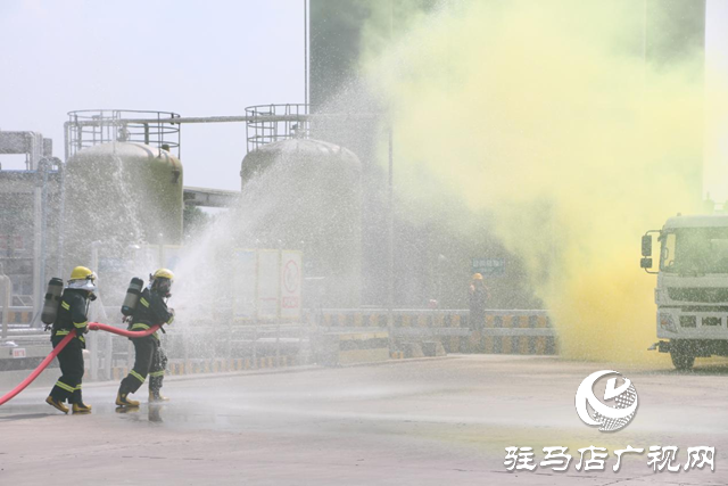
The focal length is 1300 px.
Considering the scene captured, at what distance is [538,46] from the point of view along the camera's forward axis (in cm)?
3250

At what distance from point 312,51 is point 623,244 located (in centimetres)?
2523

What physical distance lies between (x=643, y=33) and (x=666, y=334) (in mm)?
11970

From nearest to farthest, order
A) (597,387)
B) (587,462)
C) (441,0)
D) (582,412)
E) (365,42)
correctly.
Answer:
1. (587,462)
2. (582,412)
3. (597,387)
4. (441,0)
5. (365,42)

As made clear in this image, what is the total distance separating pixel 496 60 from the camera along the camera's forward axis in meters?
33.2

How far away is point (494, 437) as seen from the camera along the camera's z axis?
12320 millimetres

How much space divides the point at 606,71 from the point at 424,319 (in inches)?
299

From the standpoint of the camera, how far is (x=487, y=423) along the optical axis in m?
13.7

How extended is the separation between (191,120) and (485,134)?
817cm

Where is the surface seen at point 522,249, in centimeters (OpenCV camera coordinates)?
(564, 24, 4622)

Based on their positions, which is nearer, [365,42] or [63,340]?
[63,340]

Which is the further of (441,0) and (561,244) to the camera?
(441,0)

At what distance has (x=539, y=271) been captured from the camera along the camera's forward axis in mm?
42562

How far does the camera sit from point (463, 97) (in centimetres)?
3456

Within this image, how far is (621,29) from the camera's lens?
3284cm

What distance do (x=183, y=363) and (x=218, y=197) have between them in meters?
37.9

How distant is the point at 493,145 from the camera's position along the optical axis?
1332 inches

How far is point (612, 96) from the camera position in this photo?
1240 inches

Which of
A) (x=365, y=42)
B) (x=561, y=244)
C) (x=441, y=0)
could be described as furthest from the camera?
(x=365, y=42)

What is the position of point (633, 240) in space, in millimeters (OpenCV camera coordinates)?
(6210, -53, 30016)

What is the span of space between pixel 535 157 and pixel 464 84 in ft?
10.7

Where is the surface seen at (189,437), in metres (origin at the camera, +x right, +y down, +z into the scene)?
(-1.66, 1.85, 12.37)
